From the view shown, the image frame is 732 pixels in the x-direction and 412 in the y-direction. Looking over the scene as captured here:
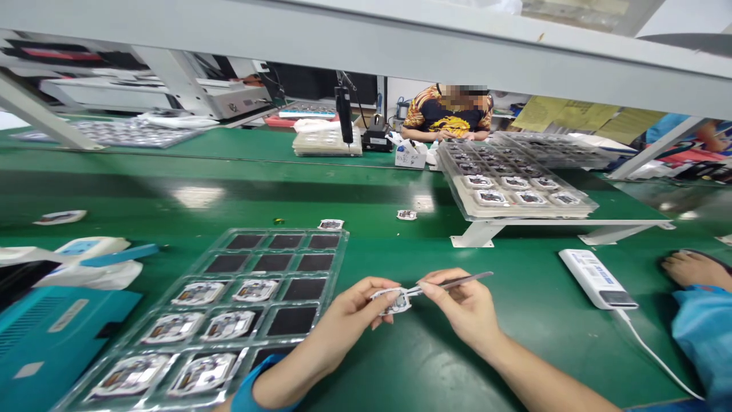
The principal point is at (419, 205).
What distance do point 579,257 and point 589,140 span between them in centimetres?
71.5

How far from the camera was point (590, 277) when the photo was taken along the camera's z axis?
36.5 cm

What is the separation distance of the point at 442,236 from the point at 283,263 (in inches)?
12.95

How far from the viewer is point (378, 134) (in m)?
0.72

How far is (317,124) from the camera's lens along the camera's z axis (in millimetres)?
822

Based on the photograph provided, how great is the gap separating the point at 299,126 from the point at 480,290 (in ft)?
3.29

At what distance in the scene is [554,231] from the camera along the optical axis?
1.584 ft

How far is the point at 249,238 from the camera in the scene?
1.235ft

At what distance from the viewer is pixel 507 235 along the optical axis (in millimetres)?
469

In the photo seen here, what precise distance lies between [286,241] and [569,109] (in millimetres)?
891

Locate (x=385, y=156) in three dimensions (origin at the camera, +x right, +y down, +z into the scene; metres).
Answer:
(-0.139, -0.271, 0.751)

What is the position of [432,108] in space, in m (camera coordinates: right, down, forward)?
(0.079, -0.718, 1.006)

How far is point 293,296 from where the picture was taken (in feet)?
0.97

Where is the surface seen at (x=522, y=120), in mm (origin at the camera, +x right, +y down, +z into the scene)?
(319, -352, 559)

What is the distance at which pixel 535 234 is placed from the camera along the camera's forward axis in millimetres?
482

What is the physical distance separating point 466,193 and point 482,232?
0.376 feet

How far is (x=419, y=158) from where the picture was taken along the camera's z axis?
660 millimetres

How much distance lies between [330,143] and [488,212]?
0.70m
